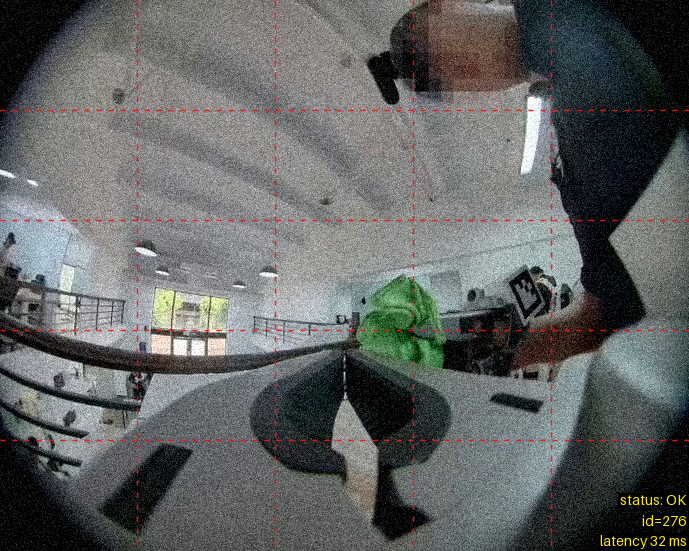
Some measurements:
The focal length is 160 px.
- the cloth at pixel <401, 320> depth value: 0.14 metres.
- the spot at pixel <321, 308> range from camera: 4.80 metres.
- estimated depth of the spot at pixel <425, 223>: 3.15 metres.
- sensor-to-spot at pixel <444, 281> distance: 4.40 metres.
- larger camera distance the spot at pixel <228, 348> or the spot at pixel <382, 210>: The spot at pixel <228, 348>.
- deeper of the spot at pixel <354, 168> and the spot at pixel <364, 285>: The spot at pixel <364, 285>.
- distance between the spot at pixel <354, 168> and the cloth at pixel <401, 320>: 3.21 metres.
